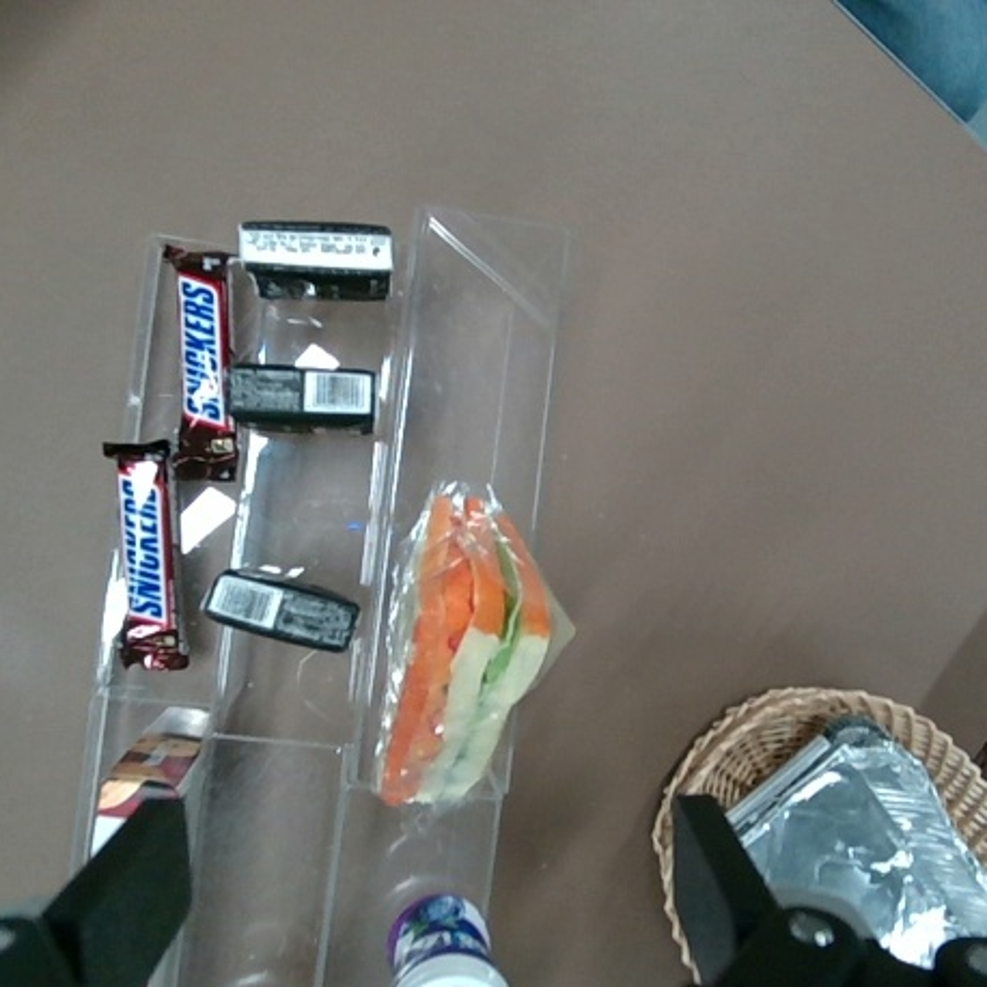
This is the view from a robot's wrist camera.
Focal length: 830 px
<question>teleop here, will one of the small black boxes fit between the pads at 1.6 cm open?</question>
<answer>nope</answer>
<question>Sanity check: how long is one of the small black boxes really? Reply in plain English.</question>
<answer>close to 7.2 cm</answer>
<question>Could you check which is nearer to the camera, the sandwich or the small black boxes? Reply in plain English.</question>
<answer>Going with the sandwich.</answer>
<question>Checking: how far is the purple-lidded cup from my camera right now? Reply in plain English.</question>
<answer>That's 35.2 cm.</answer>
